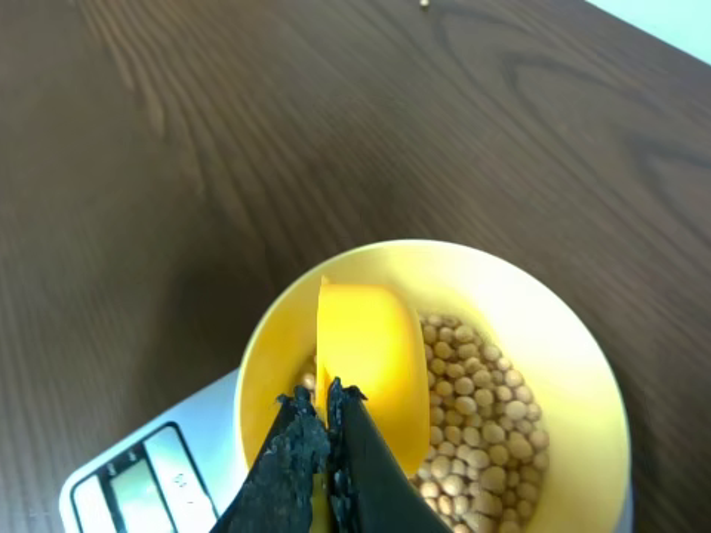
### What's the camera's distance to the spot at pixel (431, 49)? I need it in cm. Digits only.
38.0

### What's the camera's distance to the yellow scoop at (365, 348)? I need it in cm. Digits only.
12.1

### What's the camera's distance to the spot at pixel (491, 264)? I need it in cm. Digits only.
17.9

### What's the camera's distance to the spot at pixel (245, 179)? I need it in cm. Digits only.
31.0

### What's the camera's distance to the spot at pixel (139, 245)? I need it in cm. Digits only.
28.3

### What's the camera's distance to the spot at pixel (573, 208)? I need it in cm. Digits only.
29.7

